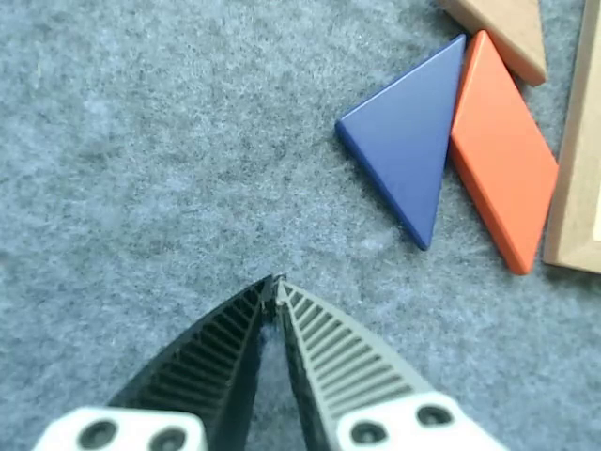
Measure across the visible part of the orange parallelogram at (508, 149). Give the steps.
Actual span ≈ 2.7 cm
Edges: (459, 175), (540, 133)
Apparent span = √((540 − 459)² + (175 − 133)²) = 91 px
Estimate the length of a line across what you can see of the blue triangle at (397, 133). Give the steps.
Actual span ≈ 3.4 cm
Edges: (335, 123), (448, 143)
Apparent span = √((448 − 335)² + (143 − 123)²) = 115 px
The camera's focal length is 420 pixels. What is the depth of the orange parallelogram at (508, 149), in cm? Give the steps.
Distance = focal length × actual span / apparent span = 420 × 2.7 / 91 = 12.5 cm
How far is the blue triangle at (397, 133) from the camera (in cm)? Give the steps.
Distance = focal length × actual span / apparent span = 420 × 3.4 / 115 = 12.4 cm
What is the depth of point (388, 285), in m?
0.132
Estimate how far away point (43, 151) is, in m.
0.128
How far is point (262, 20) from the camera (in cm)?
13.2
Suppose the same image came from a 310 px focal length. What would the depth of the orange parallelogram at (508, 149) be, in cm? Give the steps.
Distance = focal length × actual span / apparent span = 310 × 2.7 / 91 = 9.2 cm
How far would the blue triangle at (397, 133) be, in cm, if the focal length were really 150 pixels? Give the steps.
Distance = focal length × actual span / apparent span = 150 × 3.4 / 115 = 4.4 cm
